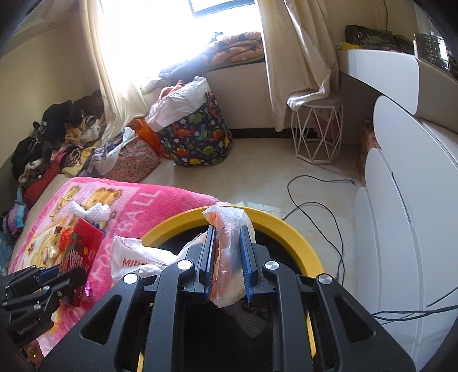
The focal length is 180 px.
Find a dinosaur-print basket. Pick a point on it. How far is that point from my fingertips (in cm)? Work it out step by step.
Where the fingertips would meet: pixel (229, 236), depth ≈ 12.9 cm
Dinosaur-print basket: pixel (199, 138), depth ≈ 114.4 cm
Forward = object depth - fingertip depth = 114.4 - 12.9 = 101.5 cm
Right of the fingertips ≈ -19.1 cm
Down from the fingertips ≈ -36.7 cm
Total distance = √(forward² + right² + down²) = √(101.5² + (-19.1)² + (-36.7)²) = 109.6 cm
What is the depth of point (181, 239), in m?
0.262
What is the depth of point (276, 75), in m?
0.899
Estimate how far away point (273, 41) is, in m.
0.743
